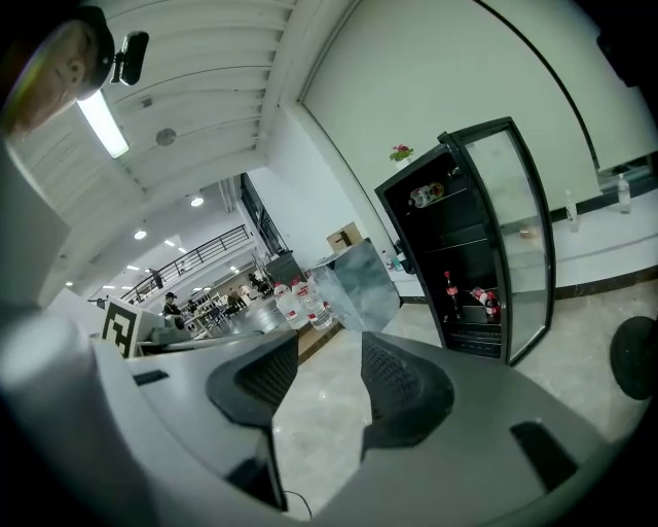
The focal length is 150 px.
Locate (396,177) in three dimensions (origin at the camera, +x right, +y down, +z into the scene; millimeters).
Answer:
(274, -328, 554)

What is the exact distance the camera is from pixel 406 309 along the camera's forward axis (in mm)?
1430

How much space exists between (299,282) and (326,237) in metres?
0.70

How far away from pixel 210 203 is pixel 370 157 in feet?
23.78

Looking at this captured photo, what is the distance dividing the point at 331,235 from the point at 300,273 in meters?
1.02

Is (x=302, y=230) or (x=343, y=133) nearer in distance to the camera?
(x=343, y=133)

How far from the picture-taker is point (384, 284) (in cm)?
144.3

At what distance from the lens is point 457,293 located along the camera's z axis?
2.334ft

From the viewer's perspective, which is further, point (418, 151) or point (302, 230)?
point (302, 230)

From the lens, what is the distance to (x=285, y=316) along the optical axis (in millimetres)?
1913

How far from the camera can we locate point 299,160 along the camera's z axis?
65.27 inches

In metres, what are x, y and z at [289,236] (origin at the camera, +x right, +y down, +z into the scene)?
(-0.790, -0.463, 3.074)

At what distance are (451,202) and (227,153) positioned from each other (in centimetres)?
289.3

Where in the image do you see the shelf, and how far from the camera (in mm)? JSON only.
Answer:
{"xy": [469, 245], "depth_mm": 677}

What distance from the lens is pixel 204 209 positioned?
5511mm

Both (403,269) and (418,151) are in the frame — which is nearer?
(418,151)

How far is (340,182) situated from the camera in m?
1.42

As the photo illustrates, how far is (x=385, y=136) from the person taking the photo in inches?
40.06
